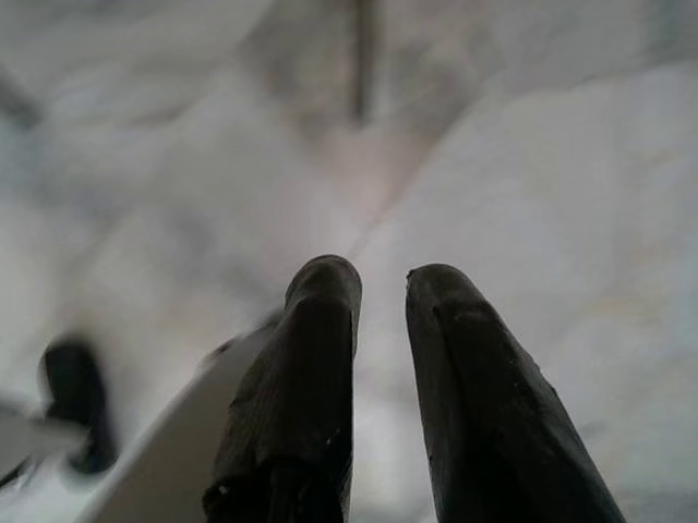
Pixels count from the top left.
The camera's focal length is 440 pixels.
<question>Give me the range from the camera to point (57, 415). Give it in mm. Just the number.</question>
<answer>585</answer>
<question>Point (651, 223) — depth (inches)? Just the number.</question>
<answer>32.8</answer>
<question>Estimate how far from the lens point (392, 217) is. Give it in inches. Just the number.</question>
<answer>24.6</answer>
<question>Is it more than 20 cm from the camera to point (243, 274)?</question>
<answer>yes</answer>
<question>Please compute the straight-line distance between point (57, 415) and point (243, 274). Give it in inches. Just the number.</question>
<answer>12.2</answer>
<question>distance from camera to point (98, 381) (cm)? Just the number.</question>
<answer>61.0</answer>
